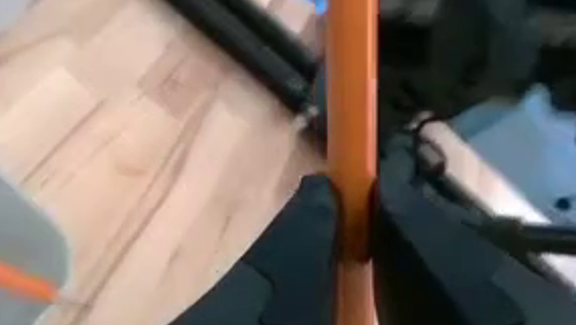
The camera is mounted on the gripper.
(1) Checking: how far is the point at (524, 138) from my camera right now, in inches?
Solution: That's 130.5 inches.
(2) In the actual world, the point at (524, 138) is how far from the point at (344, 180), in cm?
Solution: Somewhere around 342.9 centimetres.
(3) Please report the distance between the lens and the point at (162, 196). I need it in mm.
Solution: It's about 434 millimetres away.
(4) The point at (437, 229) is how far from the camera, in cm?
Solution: The camera is 8.5 centimetres from the point at (437, 229).
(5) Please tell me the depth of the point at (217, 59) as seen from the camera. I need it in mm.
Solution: About 557 millimetres.
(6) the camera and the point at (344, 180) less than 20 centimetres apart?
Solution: Yep.
